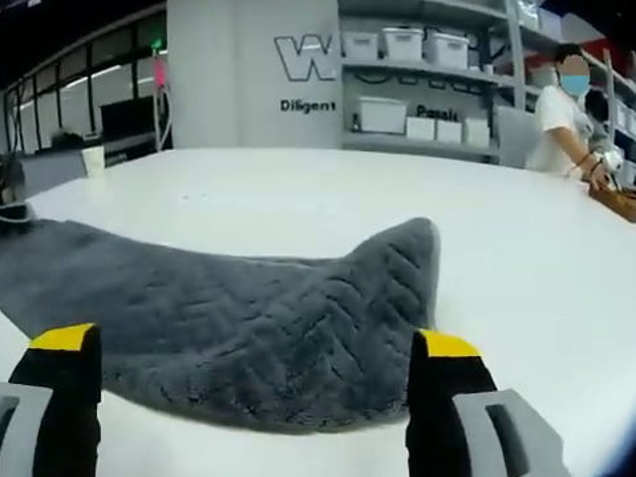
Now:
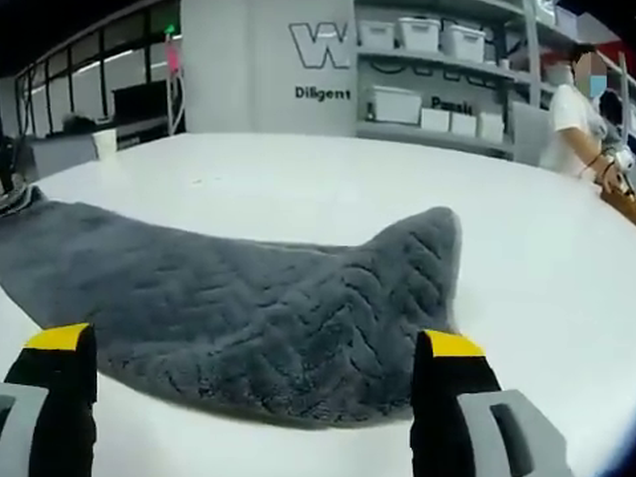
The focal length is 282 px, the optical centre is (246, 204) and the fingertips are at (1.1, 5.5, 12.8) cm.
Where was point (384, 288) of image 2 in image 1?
[364, 298]
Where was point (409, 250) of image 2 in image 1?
[388, 261]
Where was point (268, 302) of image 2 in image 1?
[253, 315]
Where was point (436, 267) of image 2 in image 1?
[415, 276]
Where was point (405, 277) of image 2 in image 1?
[384, 286]
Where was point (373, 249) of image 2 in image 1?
[353, 261]
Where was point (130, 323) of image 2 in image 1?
[122, 338]
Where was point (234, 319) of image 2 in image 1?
[220, 332]
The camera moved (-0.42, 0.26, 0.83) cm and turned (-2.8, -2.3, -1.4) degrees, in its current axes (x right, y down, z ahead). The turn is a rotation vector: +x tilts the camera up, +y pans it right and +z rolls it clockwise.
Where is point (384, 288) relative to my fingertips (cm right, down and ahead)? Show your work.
In image 1: (364, 298)
Lens distortion: too large to triangulate
Estimated depth: about 14.2 cm
Right of the camera: about 7.8 cm
Down from the camera: about 4.7 cm
Offset = (right, down, depth) - fingertips = (7.8, 4.7, 14.2) - (1.1, 5.5, 12.8) = (6.7, -0.8, 1.4) cm
Between the fingers? no
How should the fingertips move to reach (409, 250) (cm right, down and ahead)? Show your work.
In image 1: (388, 261)
Lens distortion: too large to triangulate
Estimated depth: about 15.1 cm
Right of the camera: about 10.0 cm
Down from the camera: about 2.8 cm
Offset = (right, down, depth) - fingertips = (10.0, 2.8, 15.1) - (1.1, 5.5, 12.8) = (8.9, -2.7, 2.3) cm
Between the fingers? no
